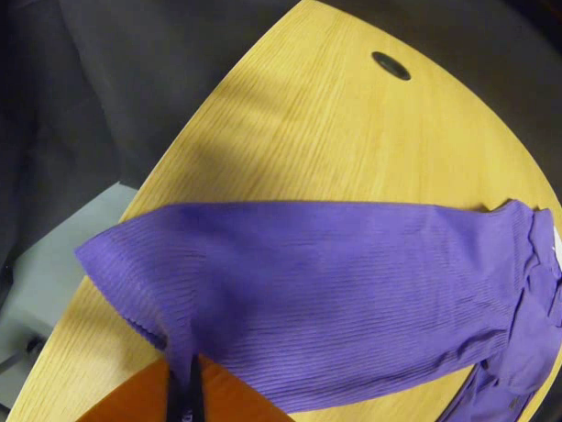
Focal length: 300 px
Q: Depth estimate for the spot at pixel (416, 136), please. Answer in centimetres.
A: 28.6 cm
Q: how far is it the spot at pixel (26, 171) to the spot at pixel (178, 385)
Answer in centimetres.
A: 59.9 cm
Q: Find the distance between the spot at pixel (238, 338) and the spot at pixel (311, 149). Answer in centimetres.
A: 15.5 cm
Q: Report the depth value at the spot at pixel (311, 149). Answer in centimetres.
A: 21.7 cm
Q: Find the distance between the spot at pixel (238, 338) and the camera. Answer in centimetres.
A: 14.0 cm
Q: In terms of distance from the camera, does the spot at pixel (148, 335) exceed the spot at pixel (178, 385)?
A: yes
